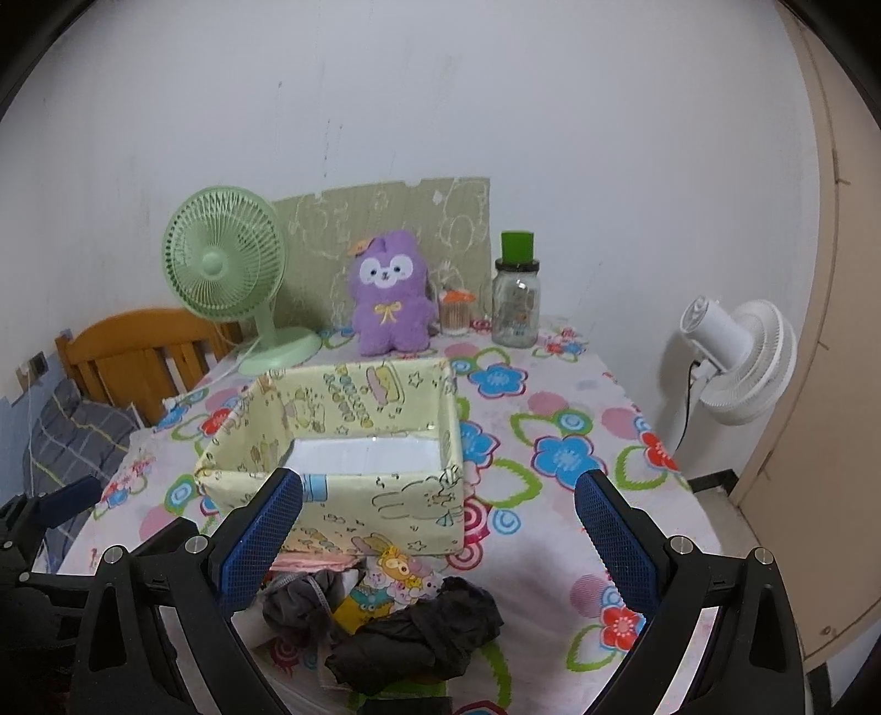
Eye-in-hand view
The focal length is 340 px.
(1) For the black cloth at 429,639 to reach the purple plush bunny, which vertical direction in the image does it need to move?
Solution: up
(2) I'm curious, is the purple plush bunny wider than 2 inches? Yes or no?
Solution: yes
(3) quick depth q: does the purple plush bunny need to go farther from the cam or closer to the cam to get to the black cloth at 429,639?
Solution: closer
